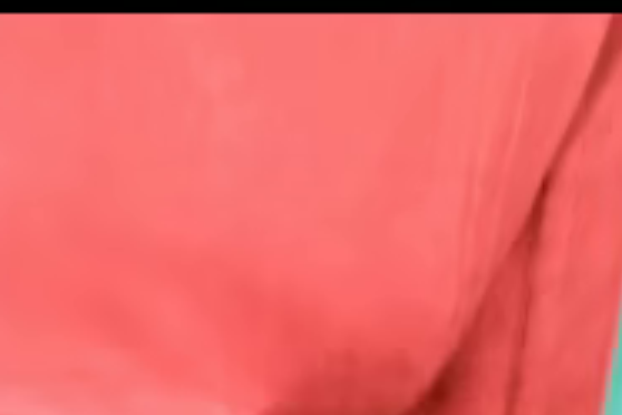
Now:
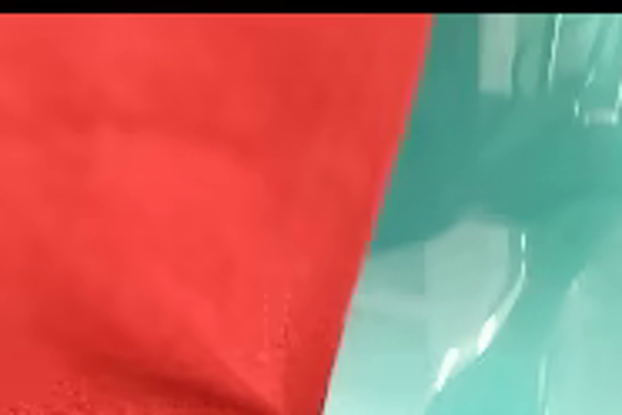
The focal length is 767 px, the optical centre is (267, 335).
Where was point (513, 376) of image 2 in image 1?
out of view
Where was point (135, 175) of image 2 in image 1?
out of view
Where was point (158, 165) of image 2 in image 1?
out of view
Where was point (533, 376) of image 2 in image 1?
out of view
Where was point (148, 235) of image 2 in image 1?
out of view
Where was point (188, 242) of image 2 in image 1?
out of view
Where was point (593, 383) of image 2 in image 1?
out of view
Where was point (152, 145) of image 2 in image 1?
out of view
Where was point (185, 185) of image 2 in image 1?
out of view
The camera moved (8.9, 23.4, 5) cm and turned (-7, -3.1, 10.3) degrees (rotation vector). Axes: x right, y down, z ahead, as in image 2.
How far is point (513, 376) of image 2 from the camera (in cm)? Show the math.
In image 1: out of view, so can't triangulate
Depth ≈ 25.1 cm
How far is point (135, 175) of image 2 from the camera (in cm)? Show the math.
In image 1: out of view, so can't triangulate
Depth ≈ 23.2 cm
